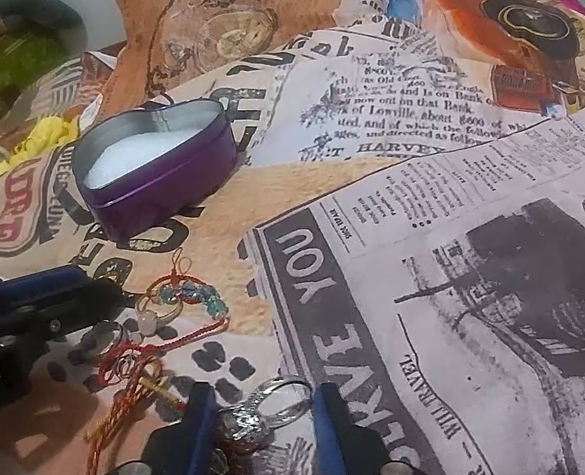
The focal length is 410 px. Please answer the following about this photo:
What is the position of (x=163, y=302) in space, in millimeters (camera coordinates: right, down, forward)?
(-55, 27, 167)

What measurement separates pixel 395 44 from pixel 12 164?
555 mm

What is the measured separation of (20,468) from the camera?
0.099m

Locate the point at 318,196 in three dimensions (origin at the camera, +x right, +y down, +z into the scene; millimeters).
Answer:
(13, -20, 199)

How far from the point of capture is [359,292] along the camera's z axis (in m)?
0.153

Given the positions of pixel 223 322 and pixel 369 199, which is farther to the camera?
pixel 369 199

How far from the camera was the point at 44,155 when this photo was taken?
1.023 feet

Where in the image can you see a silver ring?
(272, 408)

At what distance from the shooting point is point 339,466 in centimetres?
7.7

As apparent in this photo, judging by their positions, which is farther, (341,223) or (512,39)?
(512,39)

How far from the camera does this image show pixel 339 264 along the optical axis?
16.5cm

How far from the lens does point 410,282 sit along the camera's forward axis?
0.153 meters

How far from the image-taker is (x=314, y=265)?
0.550ft

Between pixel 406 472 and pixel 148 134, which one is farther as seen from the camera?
pixel 148 134

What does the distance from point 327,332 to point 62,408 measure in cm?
10.5

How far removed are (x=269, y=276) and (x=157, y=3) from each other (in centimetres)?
58.2

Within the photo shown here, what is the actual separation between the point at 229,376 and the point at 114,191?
11.2cm

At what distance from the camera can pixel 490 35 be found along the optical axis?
0.454 m
